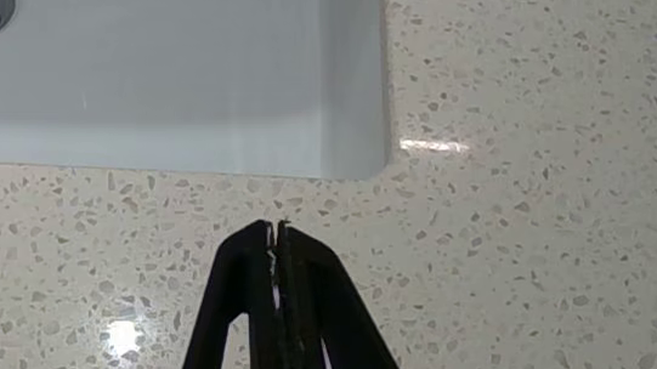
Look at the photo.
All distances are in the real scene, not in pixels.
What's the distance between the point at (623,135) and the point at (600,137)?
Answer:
0.3 inches
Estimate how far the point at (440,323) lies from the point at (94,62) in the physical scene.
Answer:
10.2 inches
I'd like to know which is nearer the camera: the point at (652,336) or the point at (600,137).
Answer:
the point at (652,336)
